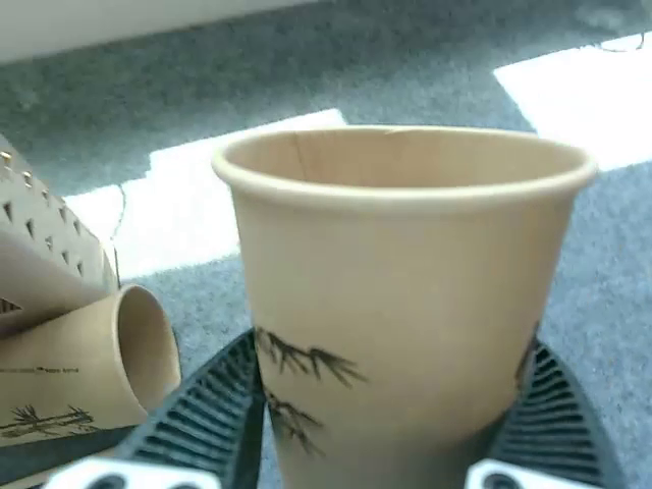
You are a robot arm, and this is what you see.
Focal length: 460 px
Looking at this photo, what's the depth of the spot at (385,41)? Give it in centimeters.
Somewhere near 39.9cm.
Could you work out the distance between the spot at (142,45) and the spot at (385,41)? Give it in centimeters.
Just about 20.6cm.
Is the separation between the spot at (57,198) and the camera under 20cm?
no
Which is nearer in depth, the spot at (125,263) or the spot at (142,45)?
The spot at (125,263), I think.
